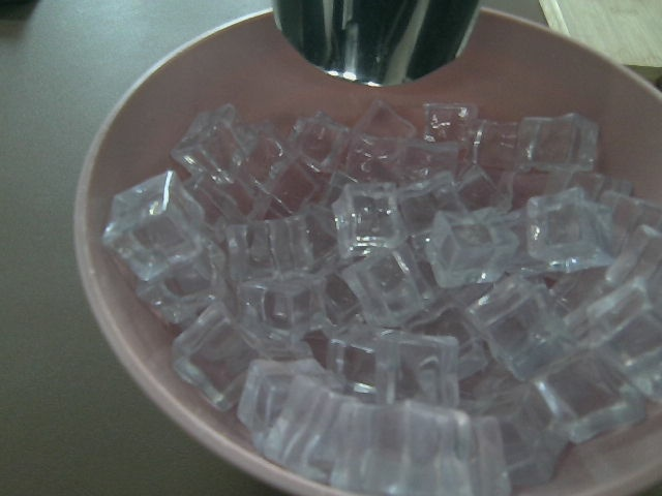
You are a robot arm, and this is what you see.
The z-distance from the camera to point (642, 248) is 16 centimetres.
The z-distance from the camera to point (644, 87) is 18 centimetres.
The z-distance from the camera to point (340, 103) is 24 centimetres.
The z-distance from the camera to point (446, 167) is 23 centimetres.
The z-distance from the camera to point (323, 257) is 20 centimetres.
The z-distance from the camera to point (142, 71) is 33 centimetres.
